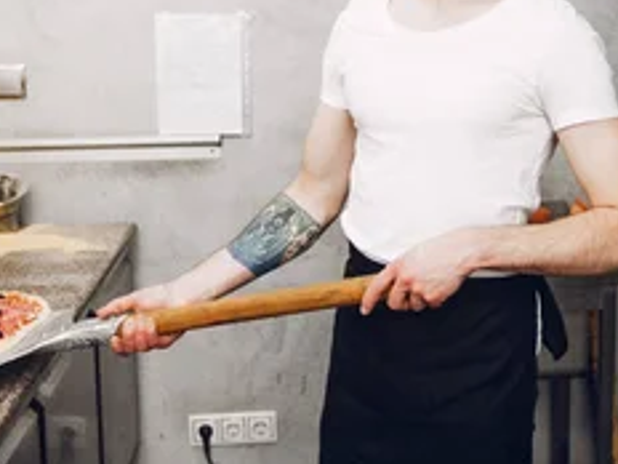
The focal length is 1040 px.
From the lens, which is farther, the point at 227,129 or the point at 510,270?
the point at 227,129

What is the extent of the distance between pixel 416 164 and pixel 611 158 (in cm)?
31

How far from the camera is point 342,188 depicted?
1.94m

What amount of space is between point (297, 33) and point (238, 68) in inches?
6.9

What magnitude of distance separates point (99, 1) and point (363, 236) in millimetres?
1213

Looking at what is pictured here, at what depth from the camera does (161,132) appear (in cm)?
270

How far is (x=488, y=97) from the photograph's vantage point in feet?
5.34

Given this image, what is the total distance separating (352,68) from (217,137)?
3.26 ft

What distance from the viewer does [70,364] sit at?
2024 mm

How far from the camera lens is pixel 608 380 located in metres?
2.41

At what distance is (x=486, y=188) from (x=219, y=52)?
1.17 m

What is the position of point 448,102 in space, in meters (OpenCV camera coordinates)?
(0.22, -0.21, 1.65)

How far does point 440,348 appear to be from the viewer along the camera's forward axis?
1735 millimetres

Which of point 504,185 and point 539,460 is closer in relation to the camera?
point 504,185

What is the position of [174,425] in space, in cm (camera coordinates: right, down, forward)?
(-35, 51, 286)

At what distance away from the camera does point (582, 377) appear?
2605 millimetres

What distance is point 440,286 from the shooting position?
157 cm

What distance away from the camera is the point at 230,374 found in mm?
2843

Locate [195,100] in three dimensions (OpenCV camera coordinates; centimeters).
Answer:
(-29, -34, 268)

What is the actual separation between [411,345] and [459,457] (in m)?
0.20

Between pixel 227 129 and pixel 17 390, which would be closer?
pixel 17 390
